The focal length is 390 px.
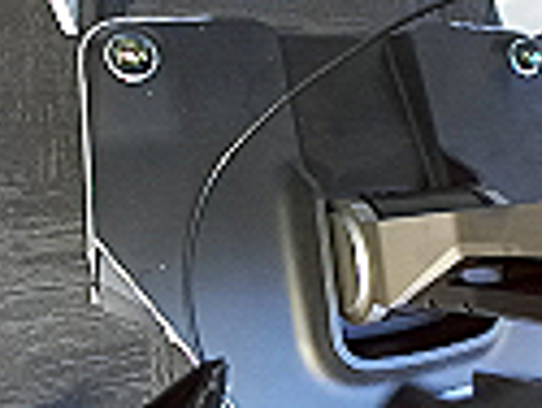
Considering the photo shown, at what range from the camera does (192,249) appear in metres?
0.392

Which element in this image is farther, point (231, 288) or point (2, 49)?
point (2, 49)

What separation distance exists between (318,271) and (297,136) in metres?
0.159

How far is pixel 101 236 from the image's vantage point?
1.230 feet

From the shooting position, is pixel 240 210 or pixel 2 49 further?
pixel 2 49

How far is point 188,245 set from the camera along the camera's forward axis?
0.392 m

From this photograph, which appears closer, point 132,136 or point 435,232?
point 435,232

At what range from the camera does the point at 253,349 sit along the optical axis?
1.253 ft

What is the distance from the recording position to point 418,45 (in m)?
0.536

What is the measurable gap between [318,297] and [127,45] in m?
0.330

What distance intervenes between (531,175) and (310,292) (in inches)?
14.48

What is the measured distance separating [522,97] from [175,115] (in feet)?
1.605

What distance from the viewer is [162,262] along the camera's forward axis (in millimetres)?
382

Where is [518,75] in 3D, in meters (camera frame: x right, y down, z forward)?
(0.361, -0.187, 0.568)

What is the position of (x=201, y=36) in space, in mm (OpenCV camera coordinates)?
(-80, -194, 455)

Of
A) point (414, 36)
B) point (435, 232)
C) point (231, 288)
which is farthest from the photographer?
point (414, 36)

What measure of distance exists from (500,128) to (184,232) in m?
0.450

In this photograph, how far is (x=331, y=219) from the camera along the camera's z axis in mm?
392

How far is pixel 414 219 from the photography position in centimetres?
29.3

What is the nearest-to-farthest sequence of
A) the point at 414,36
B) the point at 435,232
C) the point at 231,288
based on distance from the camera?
the point at 435,232 < the point at 231,288 < the point at 414,36

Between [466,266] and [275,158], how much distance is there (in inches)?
9.11

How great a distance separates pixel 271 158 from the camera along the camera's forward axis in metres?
0.438

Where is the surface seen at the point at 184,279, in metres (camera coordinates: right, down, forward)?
(-0.086, 0.075, 0.383)
